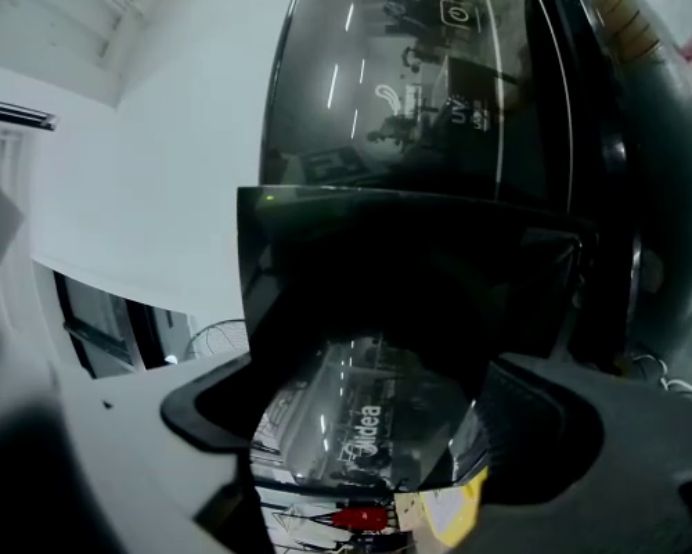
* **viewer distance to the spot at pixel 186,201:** 755mm
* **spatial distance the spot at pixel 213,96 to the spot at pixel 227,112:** 131mm
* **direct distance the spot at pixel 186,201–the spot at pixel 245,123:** 421mm
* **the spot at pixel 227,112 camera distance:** 610mm
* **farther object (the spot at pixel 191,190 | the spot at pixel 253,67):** the spot at pixel 191,190
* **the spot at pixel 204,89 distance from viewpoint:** 593mm
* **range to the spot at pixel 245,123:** 616mm
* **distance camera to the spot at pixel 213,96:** 594mm
